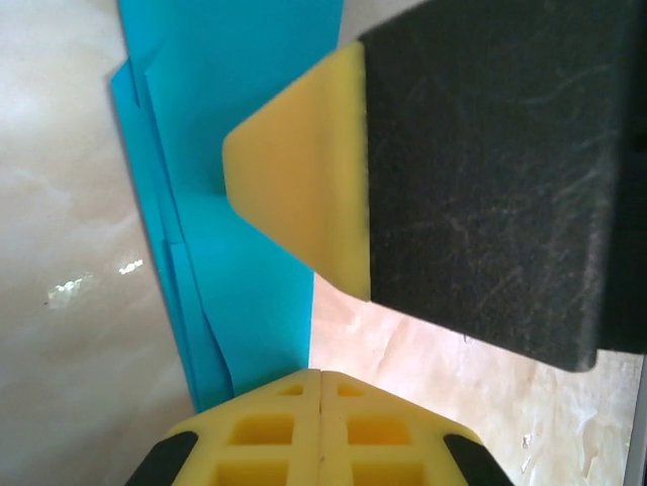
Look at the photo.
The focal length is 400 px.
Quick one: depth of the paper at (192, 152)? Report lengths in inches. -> 3in.
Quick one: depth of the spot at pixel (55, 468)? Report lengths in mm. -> 64mm.
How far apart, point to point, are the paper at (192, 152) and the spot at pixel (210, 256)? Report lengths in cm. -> 2cm.
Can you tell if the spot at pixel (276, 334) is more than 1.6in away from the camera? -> Yes.
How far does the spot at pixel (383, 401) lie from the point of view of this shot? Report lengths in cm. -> 8cm.
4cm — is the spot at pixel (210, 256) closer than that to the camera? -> No.
